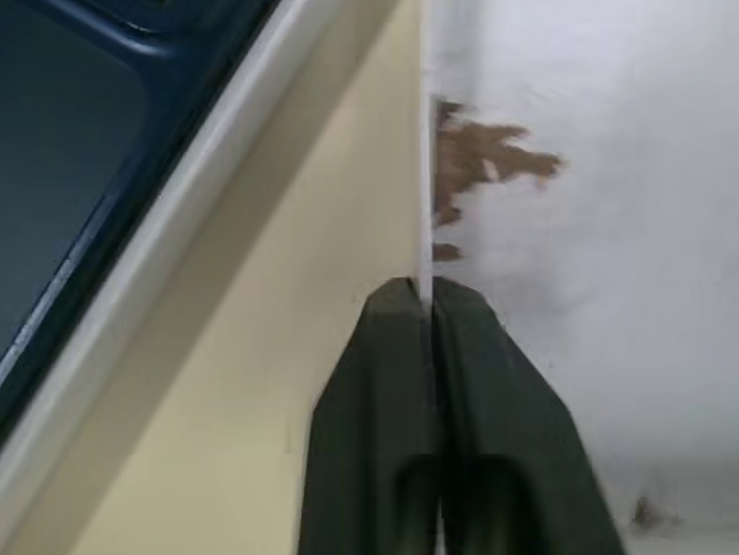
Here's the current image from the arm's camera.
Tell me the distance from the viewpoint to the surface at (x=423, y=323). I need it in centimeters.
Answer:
7.6 cm
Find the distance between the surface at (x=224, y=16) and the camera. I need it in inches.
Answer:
3.7 in
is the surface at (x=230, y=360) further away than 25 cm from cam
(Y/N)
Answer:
N
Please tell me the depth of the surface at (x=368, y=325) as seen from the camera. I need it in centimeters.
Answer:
7.6 cm
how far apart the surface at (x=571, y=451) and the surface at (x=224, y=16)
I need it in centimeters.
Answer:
9.0 cm
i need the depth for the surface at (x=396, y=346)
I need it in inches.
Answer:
2.8 in
